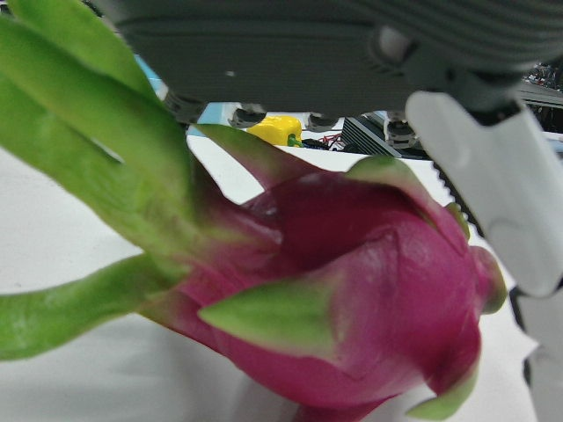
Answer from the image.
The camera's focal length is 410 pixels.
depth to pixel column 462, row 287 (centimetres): 13.6
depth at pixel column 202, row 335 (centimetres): 14.3
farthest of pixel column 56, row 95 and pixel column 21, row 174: pixel column 21, row 174
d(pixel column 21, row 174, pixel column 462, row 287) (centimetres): 35.6
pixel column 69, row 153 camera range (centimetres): 9.9
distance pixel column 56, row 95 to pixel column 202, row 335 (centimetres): 9.3
